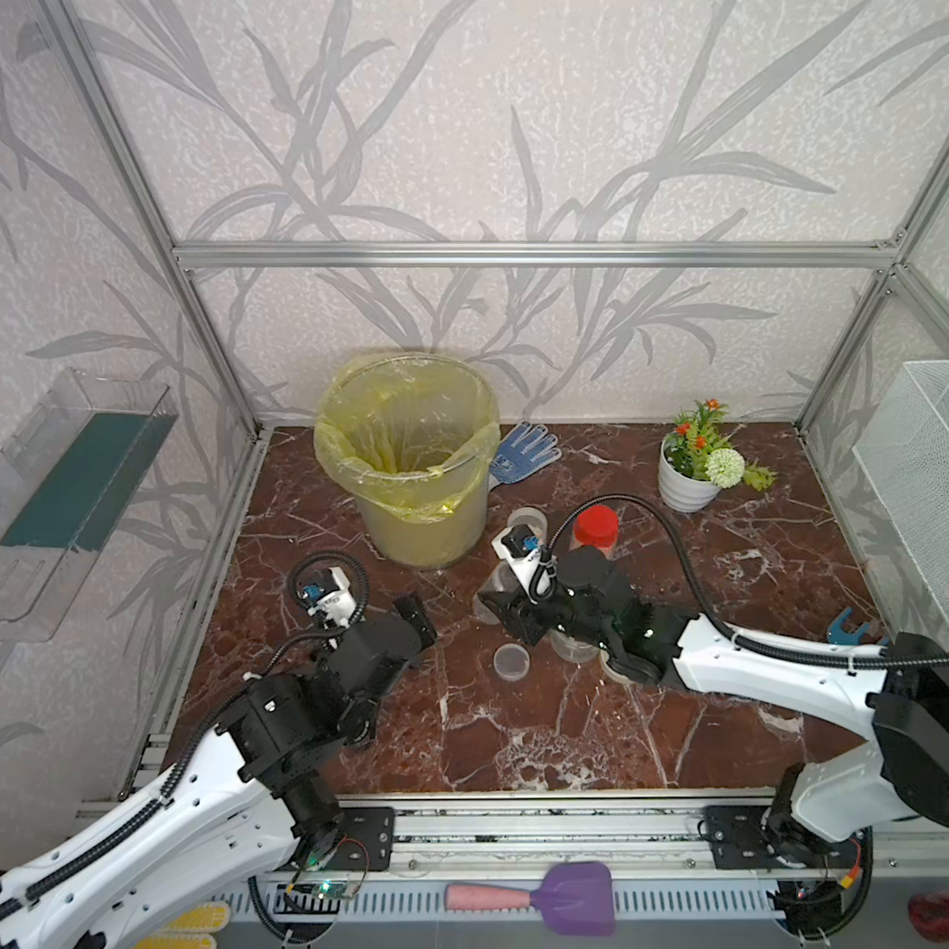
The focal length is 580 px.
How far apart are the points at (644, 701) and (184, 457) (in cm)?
88.2
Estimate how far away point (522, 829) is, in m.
0.77
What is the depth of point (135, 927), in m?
0.50
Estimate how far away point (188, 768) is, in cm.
47.2
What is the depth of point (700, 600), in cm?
59.0
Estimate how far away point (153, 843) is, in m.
0.44
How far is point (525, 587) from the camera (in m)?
0.69
